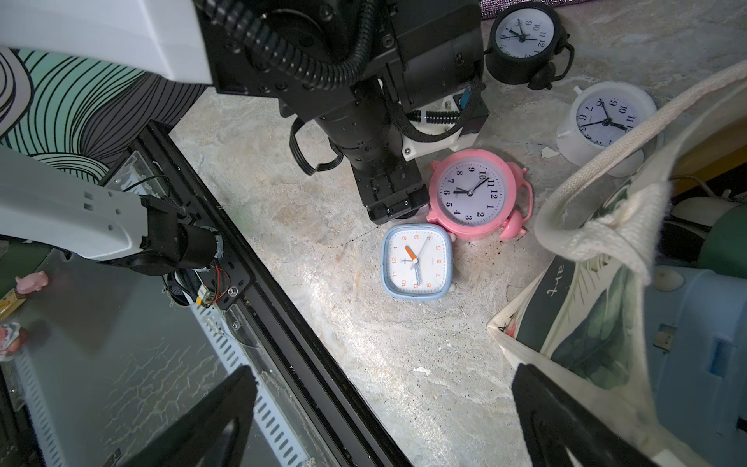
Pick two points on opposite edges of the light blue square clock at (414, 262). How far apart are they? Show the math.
True size ~ 9.2 cm
Edges: (381, 262), (452, 262)
Size in the image = 452 - 381 = 71 px
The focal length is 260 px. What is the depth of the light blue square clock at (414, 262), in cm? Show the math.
Depth = focal length * true size / size in the image = 260 * 9.2 / 71 = 33.7 cm
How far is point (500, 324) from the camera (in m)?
0.324
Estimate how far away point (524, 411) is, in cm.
9.2
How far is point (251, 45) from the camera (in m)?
0.117
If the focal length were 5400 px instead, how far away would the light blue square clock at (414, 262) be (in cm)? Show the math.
Depth = focal length * true size / size in the image = 5400 * 9.2 / 71 = 699.7 cm
